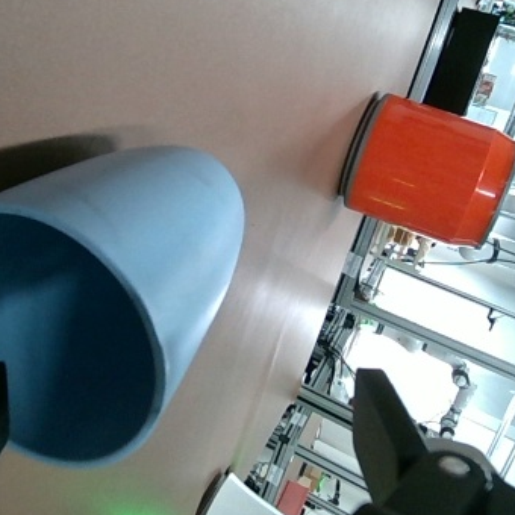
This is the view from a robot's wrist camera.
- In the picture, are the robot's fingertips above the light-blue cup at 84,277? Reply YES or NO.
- NO
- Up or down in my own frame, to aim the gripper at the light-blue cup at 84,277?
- up
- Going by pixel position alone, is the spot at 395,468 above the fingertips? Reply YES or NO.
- NO
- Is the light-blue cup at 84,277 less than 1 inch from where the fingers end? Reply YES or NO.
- NO
